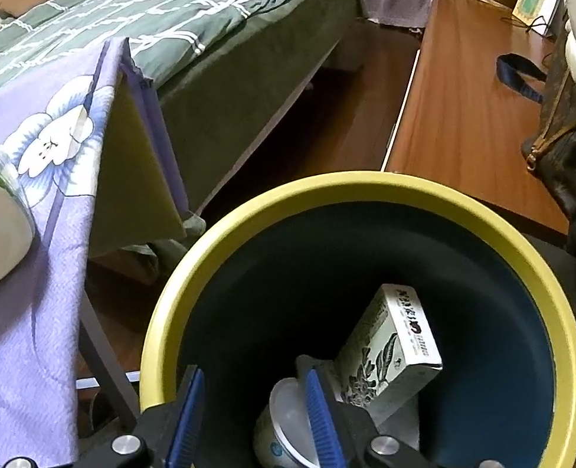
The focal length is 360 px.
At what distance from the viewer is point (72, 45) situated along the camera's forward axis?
3.147 feet

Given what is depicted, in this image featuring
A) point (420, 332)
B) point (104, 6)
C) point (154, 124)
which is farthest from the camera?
point (104, 6)

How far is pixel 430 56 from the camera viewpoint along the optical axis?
64.2 cm

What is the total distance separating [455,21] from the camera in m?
0.84

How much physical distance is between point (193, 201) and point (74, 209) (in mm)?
693

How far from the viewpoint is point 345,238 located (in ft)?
0.79

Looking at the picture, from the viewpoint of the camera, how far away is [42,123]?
213mm

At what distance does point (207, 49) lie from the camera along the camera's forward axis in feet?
2.54

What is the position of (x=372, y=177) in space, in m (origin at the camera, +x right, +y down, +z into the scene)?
(0.053, -0.036, 0.221)

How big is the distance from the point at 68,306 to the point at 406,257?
21.2 centimetres

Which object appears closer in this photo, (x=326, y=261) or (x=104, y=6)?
(x=326, y=261)

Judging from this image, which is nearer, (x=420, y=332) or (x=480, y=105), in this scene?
(x=420, y=332)

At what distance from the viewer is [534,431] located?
0.14 meters

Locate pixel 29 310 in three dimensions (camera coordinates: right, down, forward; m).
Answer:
(-0.107, 0.028, 0.120)

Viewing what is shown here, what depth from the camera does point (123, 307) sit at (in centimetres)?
86.6

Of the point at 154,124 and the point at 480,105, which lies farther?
the point at 480,105

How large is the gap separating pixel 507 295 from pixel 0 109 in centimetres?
42.9

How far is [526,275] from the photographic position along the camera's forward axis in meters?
0.18

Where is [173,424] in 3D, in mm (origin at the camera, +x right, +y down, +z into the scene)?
(-29, 48, 80)

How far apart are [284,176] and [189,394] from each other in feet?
3.96

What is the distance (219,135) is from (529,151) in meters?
0.69

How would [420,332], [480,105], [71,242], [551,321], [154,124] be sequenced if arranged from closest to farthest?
[71,242]
[551,321]
[420,332]
[154,124]
[480,105]

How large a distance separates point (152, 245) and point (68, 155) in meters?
0.50
